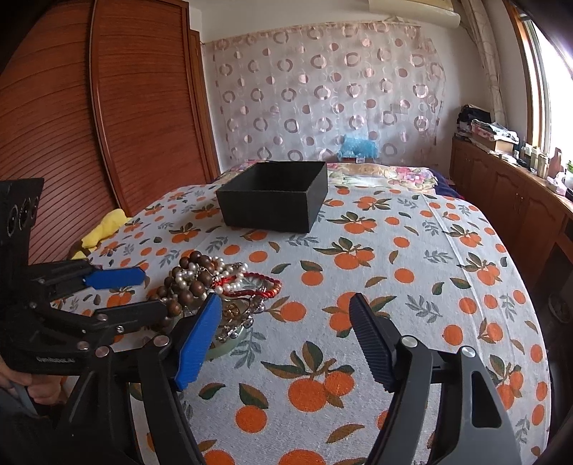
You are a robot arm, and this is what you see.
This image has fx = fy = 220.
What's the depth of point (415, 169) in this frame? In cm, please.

123.8

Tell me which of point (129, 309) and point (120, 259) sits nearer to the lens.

point (129, 309)

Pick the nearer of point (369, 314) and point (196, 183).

point (369, 314)

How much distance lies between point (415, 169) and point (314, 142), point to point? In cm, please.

107.5

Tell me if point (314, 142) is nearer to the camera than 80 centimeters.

no

